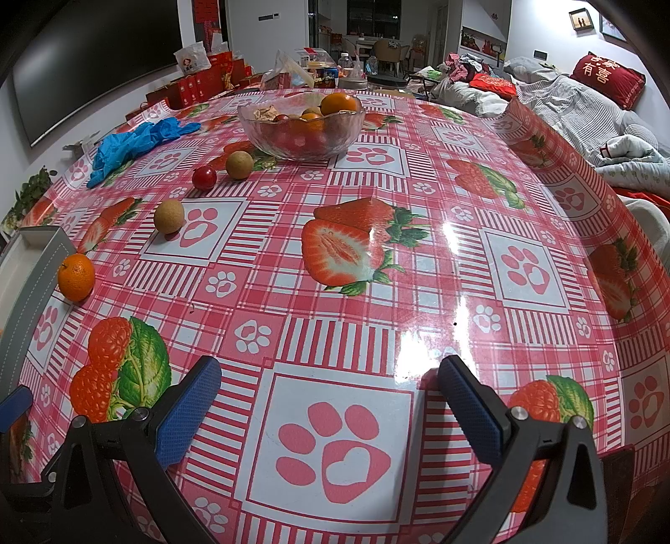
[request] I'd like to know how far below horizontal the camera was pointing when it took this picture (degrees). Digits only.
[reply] 52
